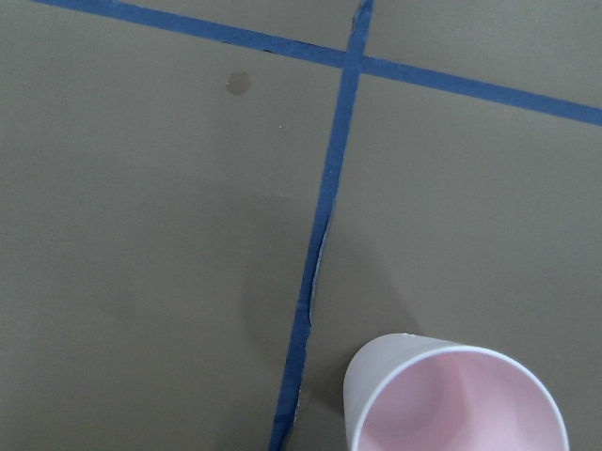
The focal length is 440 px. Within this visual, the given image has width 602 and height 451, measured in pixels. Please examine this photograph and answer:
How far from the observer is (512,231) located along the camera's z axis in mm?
237

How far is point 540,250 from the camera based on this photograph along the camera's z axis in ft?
0.777

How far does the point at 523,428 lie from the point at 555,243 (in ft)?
0.359

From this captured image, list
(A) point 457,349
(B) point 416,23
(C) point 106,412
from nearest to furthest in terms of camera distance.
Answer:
(A) point 457,349 < (C) point 106,412 < (B) point 416,23

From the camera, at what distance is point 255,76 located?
0.233 m

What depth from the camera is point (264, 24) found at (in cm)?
23.5

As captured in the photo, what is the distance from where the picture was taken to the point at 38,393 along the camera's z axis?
0.216 metres

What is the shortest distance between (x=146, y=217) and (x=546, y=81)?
231mm

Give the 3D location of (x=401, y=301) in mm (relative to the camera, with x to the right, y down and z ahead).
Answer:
(52, 39, 231)

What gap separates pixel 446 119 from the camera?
0.238m

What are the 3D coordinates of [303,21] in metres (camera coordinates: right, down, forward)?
(0.001, -0.112, 0.237)

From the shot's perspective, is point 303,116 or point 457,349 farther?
point 303,116

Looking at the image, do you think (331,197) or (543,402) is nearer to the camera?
(543,402)

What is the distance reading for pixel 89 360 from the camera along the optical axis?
8.63 inches

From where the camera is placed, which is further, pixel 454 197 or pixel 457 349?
pixel 454 197

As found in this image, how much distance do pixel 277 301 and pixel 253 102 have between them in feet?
0.346

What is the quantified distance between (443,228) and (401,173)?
0.123ft

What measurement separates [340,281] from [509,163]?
11.3 cm

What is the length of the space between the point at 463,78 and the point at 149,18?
172 mm

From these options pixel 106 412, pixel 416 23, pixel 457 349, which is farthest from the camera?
pixel 416 23

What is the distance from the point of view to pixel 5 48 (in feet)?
0.741

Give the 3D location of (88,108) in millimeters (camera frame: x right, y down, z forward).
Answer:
(-110, -62, 227)

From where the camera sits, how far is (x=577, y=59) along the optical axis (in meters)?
0.245
